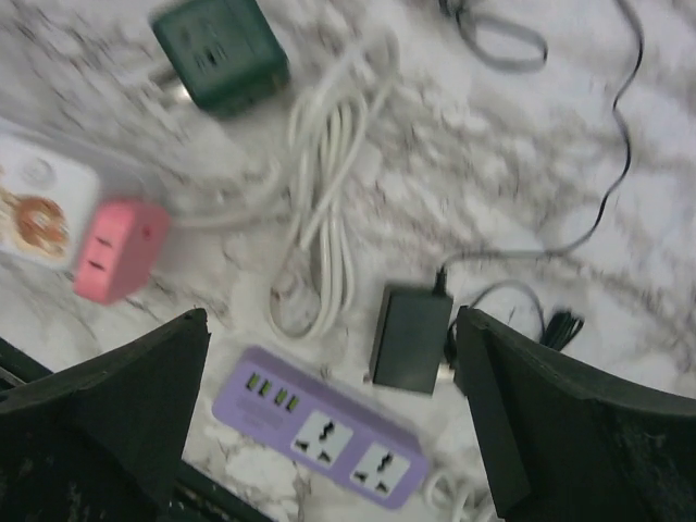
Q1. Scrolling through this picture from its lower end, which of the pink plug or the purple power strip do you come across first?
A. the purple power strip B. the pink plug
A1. A

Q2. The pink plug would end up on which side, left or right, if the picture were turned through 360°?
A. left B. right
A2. A

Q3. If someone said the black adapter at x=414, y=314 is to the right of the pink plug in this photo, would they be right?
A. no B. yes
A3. B

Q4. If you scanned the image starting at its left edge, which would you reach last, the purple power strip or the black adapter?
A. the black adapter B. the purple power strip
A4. A

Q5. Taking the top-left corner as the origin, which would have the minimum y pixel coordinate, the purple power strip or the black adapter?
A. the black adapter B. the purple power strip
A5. A

